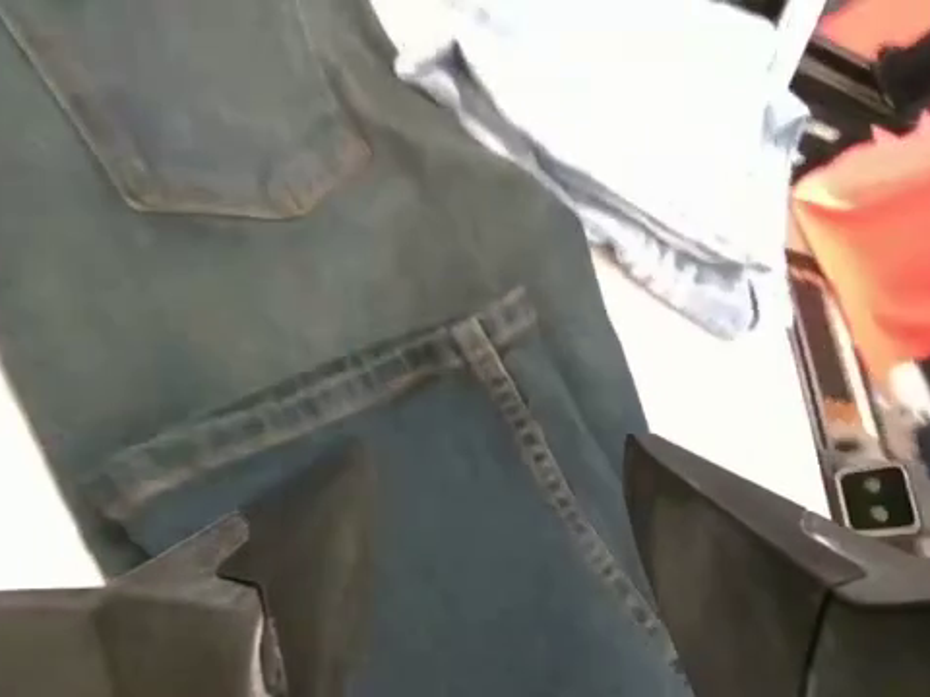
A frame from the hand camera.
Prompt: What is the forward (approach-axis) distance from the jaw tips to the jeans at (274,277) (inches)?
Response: 7 inches

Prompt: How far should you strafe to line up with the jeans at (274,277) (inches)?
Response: 3 inches to the left

